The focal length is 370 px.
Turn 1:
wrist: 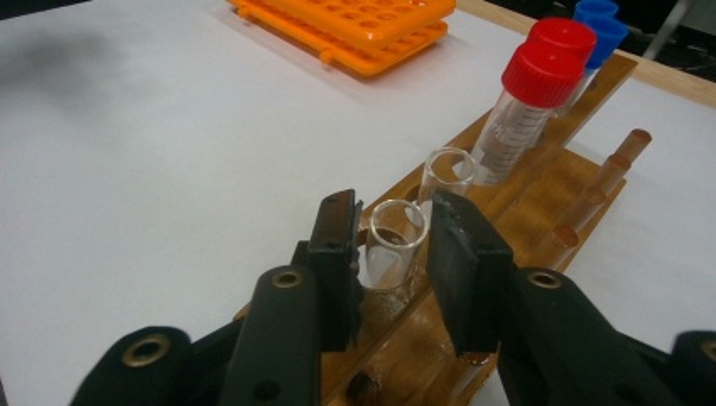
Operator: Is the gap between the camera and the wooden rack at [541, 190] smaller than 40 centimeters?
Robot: Yes
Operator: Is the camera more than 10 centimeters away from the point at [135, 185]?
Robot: Yes
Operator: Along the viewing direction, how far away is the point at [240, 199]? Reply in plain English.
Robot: 24.4 centimeters, roughly.
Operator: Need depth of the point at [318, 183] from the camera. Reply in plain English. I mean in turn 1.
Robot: About 25.4 centimeters from the camera.
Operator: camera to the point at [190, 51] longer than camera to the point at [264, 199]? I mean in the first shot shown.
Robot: Yes
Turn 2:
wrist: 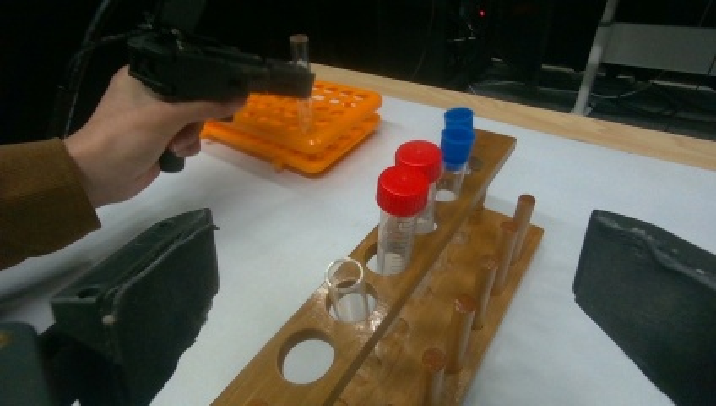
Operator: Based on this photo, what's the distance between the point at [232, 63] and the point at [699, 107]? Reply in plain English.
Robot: roughly 204.8 centimeters
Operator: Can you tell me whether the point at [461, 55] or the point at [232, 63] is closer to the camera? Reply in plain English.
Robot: The point at [232, 63] is nearer the lens.
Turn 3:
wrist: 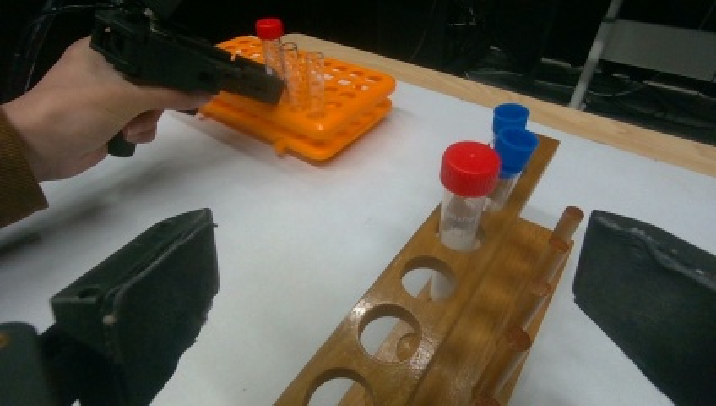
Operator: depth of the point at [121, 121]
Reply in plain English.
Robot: Looks like 26.3 centimeters.
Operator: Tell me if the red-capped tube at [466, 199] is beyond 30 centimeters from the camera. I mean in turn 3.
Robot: No
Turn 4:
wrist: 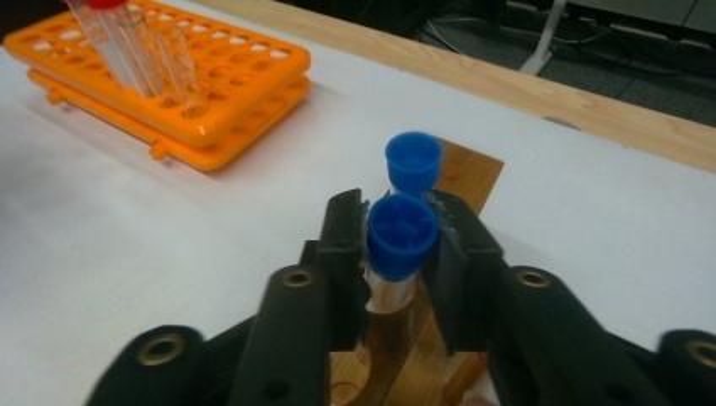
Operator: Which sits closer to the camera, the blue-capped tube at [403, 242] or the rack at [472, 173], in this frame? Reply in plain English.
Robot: I'd say the blue-capped tube.
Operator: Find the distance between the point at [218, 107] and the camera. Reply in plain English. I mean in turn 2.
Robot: About 28.3 centimeters from the camera.
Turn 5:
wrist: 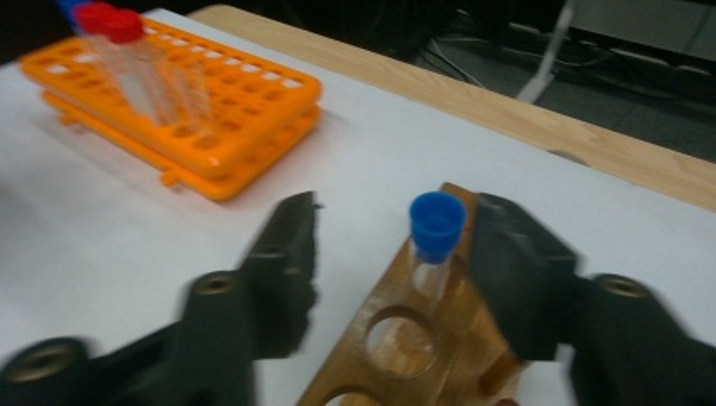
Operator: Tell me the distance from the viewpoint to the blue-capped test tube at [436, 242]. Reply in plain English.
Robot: Around 10.3 centimeters.
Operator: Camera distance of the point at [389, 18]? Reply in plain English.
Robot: Estimated at 144.7 centimeters.
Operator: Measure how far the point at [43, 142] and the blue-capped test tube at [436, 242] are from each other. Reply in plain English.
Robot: roughly 36.8 centimeters
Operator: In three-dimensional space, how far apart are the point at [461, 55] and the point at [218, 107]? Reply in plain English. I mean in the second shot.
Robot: Around 174.9 centimeters.
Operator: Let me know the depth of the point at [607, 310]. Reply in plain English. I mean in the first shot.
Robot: Around 19.5 centimeters.
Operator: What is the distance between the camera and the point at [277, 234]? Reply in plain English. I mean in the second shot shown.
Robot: Around 32.4 centimeters.
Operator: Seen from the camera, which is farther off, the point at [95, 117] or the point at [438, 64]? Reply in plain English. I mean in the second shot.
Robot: The point at [438, 64], it's more distant.
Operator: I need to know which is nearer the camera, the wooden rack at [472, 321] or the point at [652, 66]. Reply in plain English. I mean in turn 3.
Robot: I'd say the wooden rack at [472, 321].
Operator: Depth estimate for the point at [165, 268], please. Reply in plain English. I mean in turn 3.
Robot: The camera is 6.6 centimeters from the point at [165, 268].
